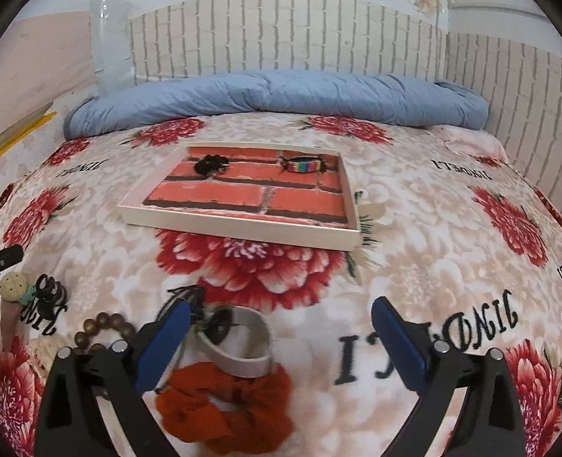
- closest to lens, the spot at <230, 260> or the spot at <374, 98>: the spot at <230, 260>
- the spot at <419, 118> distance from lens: 69.8 centimeters
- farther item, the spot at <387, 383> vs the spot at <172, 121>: the spot at <172, 121>
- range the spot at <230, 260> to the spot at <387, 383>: 21.1 centimeters
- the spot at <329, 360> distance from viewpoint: 17.2 centimeters
